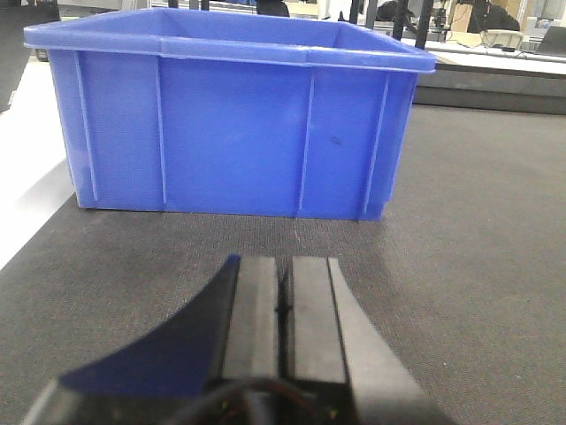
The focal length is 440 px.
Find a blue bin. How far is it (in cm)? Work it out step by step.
Position in the image: (230, 125)
Edges: (58, 105), (408, 120)
Apparent size = √((408 − 58)² + (120 − 105)²) = 350 px
Real size ≈ 32.1 cm
Depth = focal length × real size ÷ apparent size = 440 × 32.1 ÷ 350 = 40.4 cm
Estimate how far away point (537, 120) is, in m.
0.953
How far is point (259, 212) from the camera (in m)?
0.454
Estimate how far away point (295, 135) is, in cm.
41.6
